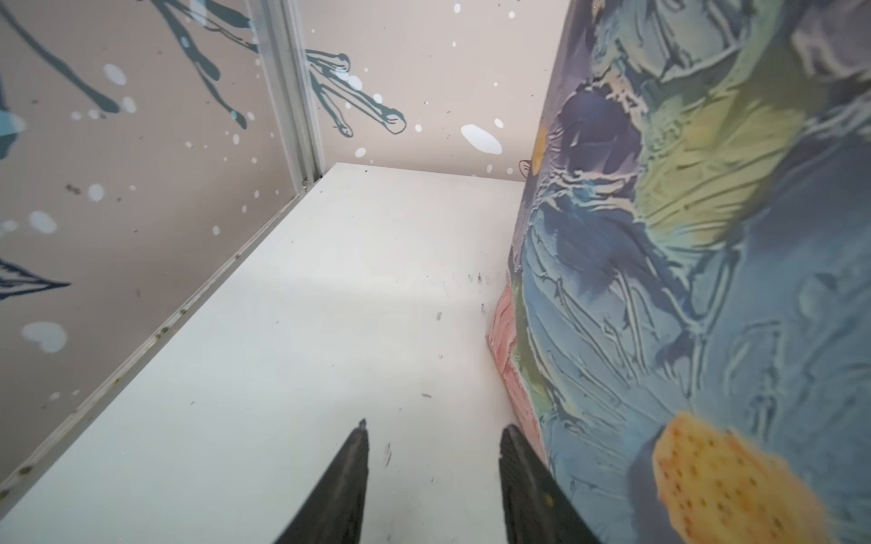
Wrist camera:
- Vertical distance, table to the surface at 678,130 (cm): 18
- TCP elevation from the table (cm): 10
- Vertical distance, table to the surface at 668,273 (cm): 15
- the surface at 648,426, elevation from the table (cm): 11
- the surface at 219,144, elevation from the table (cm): 7
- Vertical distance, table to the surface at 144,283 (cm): 0
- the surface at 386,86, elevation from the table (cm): 10
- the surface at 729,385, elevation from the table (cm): 14
